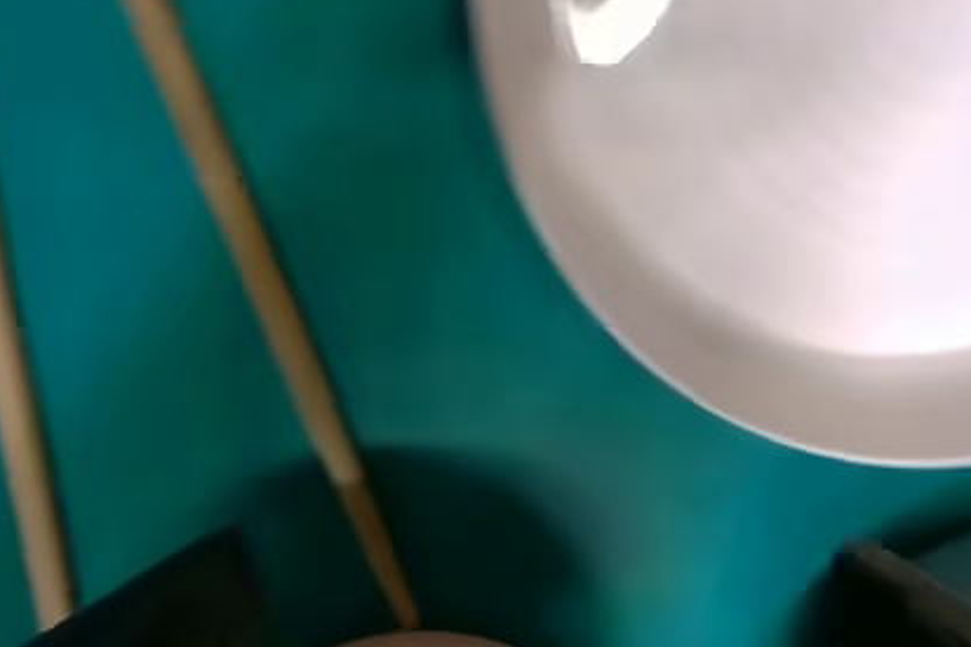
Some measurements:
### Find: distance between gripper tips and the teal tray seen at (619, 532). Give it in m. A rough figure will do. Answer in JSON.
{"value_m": 0.09}

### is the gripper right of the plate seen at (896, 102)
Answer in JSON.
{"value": false}

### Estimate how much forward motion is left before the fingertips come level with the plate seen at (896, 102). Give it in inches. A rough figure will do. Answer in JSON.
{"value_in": 3}

